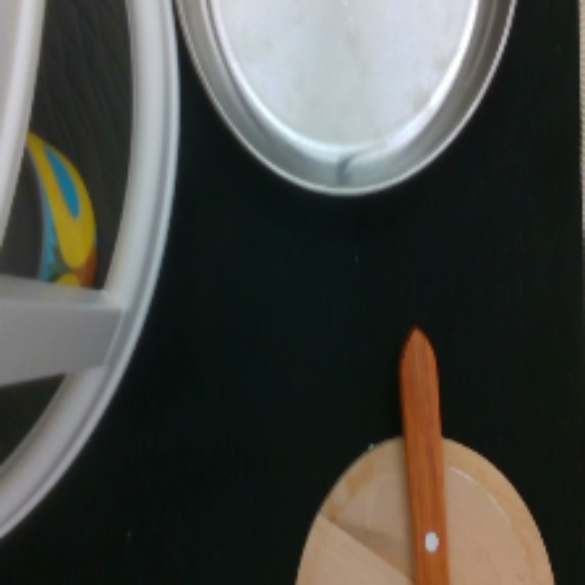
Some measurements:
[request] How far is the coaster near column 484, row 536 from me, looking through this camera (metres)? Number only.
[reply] 0.310
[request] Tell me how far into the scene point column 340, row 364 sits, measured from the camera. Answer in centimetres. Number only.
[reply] 31.4
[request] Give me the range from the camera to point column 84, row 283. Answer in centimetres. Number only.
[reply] 27.6
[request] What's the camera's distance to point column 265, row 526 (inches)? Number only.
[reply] 12.3
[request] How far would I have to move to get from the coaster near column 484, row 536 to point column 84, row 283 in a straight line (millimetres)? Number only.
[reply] 200
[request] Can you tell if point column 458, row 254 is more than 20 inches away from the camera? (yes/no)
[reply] No.
